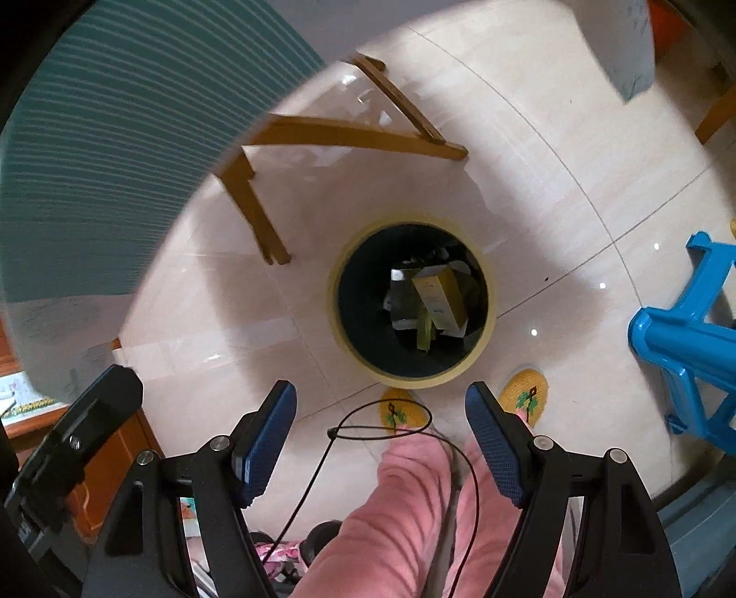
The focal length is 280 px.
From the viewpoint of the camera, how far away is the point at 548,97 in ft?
1.378

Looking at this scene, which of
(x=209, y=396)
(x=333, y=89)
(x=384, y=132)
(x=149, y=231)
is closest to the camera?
(x=149, y=231)

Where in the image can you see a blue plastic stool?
[681, 341]

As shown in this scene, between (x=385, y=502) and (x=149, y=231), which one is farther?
(x=385, y=502)

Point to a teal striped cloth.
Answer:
(92,161)

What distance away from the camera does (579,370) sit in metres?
0.485

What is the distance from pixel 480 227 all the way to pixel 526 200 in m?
0.118

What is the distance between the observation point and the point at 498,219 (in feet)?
1.694

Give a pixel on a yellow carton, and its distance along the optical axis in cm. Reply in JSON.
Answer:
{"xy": [439, 295], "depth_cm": 45.5}

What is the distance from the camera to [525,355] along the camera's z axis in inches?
20.73

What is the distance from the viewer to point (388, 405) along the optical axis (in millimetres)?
641

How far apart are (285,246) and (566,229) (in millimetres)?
666

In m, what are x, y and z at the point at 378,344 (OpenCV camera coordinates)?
(0.000, 0.053, 0.474)

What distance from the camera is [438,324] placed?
0.491 meters

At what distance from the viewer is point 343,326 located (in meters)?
0.409

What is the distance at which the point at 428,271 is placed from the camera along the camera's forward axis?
1.517 feet

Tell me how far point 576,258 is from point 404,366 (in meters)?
0.412

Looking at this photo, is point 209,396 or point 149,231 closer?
point 149,231

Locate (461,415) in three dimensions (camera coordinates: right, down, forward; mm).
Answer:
(184, 229, 588)

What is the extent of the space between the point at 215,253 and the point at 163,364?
662 millimetres
